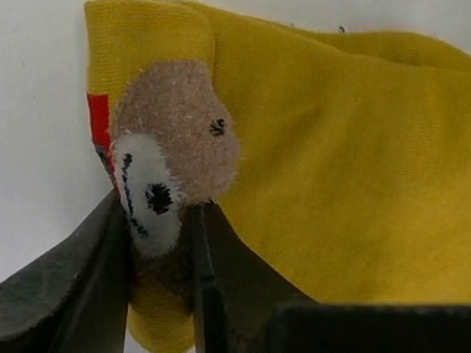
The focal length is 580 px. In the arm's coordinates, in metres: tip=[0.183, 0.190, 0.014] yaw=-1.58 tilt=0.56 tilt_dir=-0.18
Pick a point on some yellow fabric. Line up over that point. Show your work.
Yellow fabric: pixel (386, 189)
Spot straight below the gripper: (160, 202)
Error right in the image ~ 0.064 m
Error up in the image ~ -0.003 m
Image right, in the arm's axes = (cos(yaw), sin(yaw)) = (cos(-1.58), sin(-1.58)) = (-0.009, -1.000)
Image up, in the arm's axes = (-sin(yaw), cos(yaw)) = (1.000, -0.009)
Move = error right * image right + error up * image up = 0.064 * (-0.009, -1.000) + (-0.003) * (1.000, -0.009) = (-0.004, -0.064) m
Goal = tip + move = (0.183, 0.190) + (-0.004, -0.064) = (0.179, 0.126) m
Distance to move = sqrt((-0.004)**2 + (-0.064)**2) = 0.064 m
Lined up to begin with (within 0.02 m)? 0.064 >= 0.02, so no
